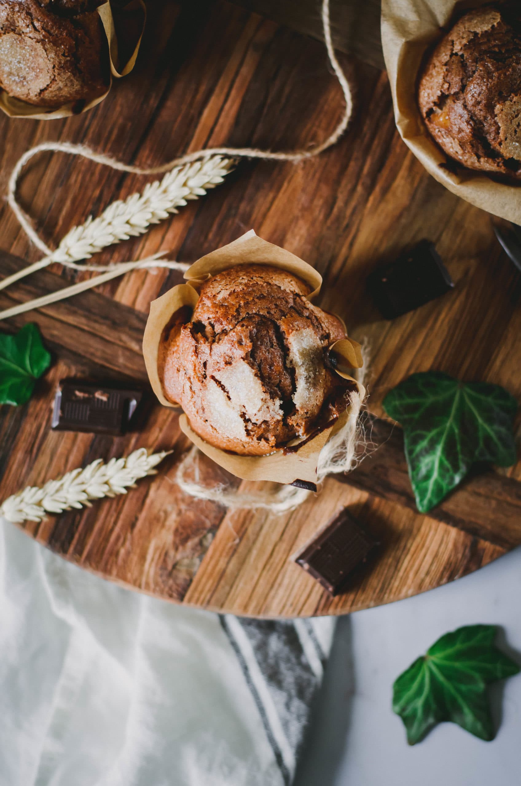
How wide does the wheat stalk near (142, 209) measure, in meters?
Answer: 0.013 m
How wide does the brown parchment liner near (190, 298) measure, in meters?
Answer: 0.076 m
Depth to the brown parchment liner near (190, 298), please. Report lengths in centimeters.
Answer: 19.9 cm
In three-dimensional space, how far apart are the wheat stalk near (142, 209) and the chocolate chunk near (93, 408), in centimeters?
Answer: 7.5 cm
